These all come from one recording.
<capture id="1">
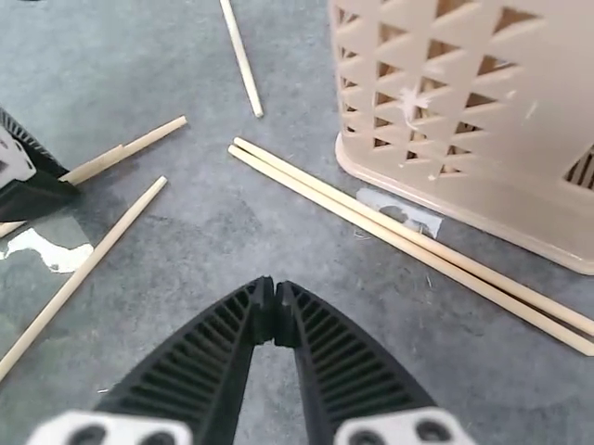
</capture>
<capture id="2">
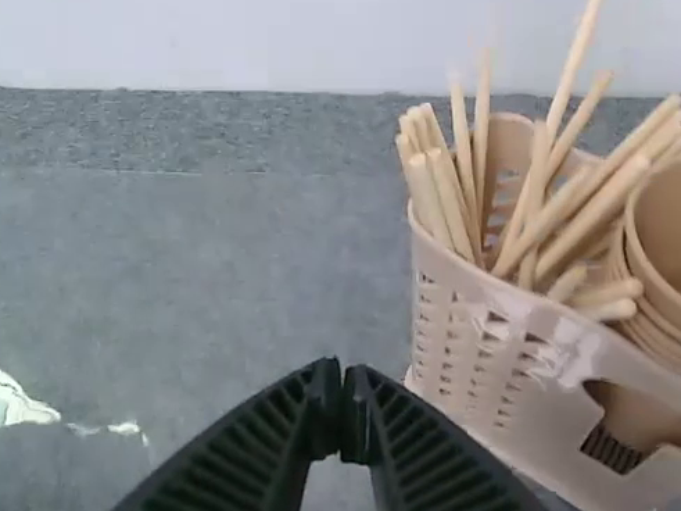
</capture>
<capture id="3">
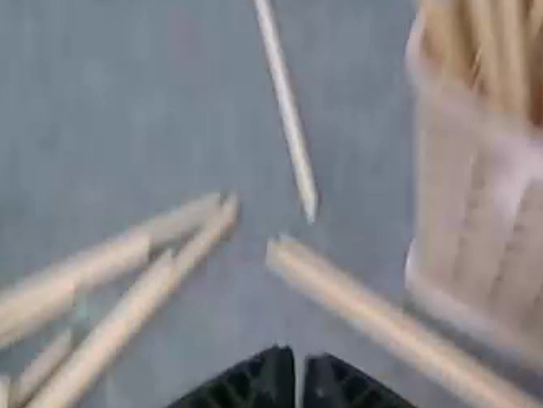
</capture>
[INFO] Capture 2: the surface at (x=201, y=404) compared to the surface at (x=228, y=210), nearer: surface at (x=201, y=404)
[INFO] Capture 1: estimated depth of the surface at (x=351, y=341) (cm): 10.2
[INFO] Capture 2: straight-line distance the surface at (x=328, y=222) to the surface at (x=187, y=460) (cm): 33.7
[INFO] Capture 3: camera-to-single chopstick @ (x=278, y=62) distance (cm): 38.1
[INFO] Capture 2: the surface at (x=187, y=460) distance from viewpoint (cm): 9.6
